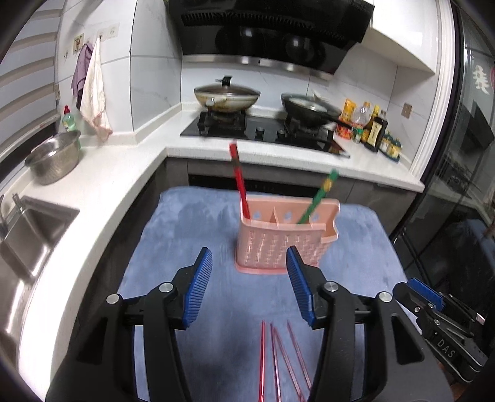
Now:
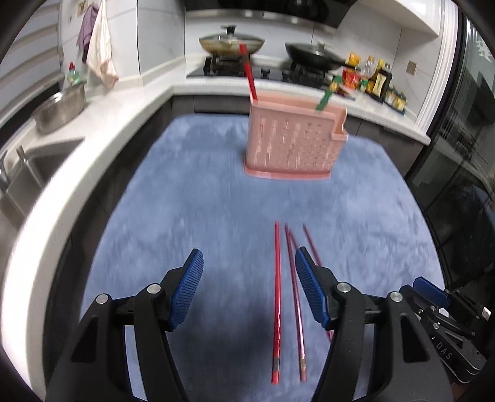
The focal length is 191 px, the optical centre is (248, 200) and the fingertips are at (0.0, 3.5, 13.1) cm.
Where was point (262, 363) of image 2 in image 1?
out of view
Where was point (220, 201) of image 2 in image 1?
[212, 300]
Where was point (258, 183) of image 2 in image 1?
[248, 280]
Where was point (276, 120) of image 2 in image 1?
[265, 235]
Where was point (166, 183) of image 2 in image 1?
[162, 276]
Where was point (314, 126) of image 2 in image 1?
[303, 235]
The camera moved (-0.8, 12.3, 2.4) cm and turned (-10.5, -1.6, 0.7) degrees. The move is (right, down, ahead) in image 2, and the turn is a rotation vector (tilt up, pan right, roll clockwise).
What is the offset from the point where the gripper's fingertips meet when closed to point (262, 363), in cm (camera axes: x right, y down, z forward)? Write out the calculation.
Same point in image 1: out of view, so can't triangulate
Depth by eye ≈ 16.6 cm
Right of the camera ≈ 1.7 cm
Down from the camera ≈ 19.6 cm
Offset = (right, down, depth) − fingertips = (1.7, 19.6, 16.6) − (0.0, 3.5, 13.1) = (1.7, 16.1, 3.5) cm
Would closing now pinch that exact spot? no
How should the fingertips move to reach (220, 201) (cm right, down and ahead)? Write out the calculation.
Same point in image 1: (212, 300)
Lens distortion: too large to triangulate
Depth by eye ≈ 31.6 cm
Right of the camera = (x − centre x) × depth / focal length = (220 − 248) × 31.6 / 191 = -4.6 cm
Down from the camera = (y − centre y) × depth / focal length = (201 − 200) × 31.6 / 191 = 0.2 cm
Offset = (right, down, depth) − fingertips = (-4.6, 0.2, 31.6) − (0.0, 3.5, 13.1) = (-4.6, -3.3, 18.5) cm
Would closing now pinch that exact spot? no
